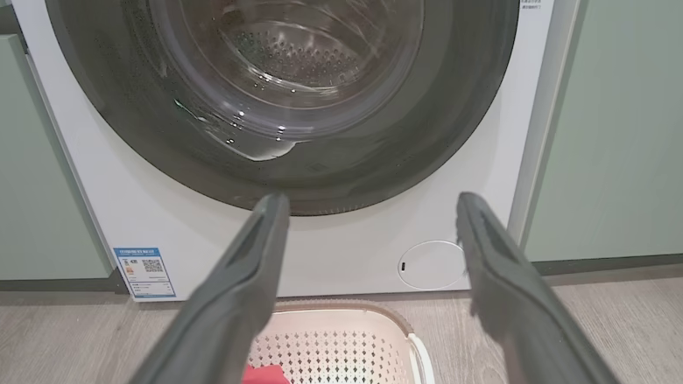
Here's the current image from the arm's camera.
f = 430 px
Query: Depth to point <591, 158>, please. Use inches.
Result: 22.5 in
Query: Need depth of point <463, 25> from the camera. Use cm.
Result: 43.1 cm
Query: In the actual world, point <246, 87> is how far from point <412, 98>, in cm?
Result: 20.9 cm
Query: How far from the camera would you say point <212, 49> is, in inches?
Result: 20.4 in
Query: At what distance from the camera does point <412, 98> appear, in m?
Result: 0.492 m
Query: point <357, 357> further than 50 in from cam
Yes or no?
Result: no
